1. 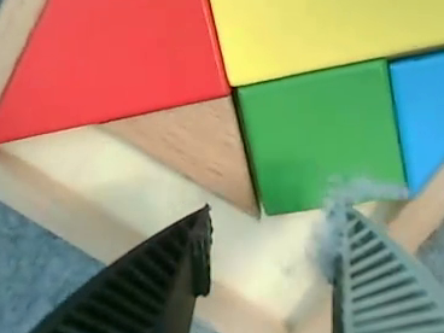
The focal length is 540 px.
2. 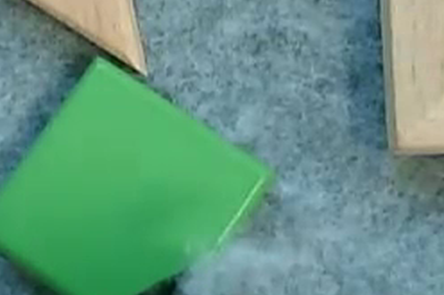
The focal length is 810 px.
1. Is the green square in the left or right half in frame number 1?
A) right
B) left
A) right
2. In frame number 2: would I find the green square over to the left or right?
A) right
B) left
B) left
